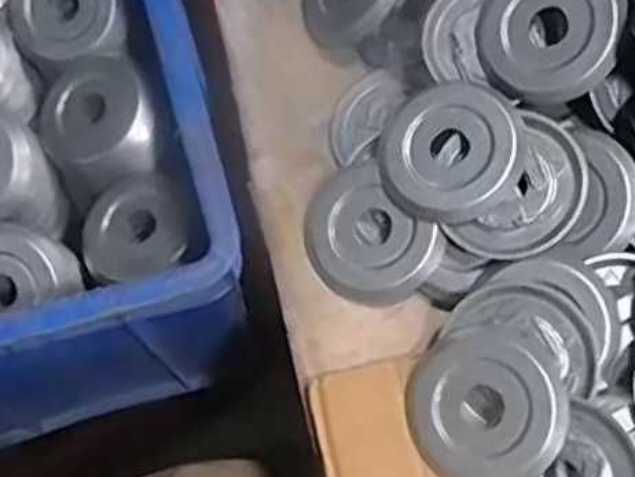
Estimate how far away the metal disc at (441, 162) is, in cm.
46.6
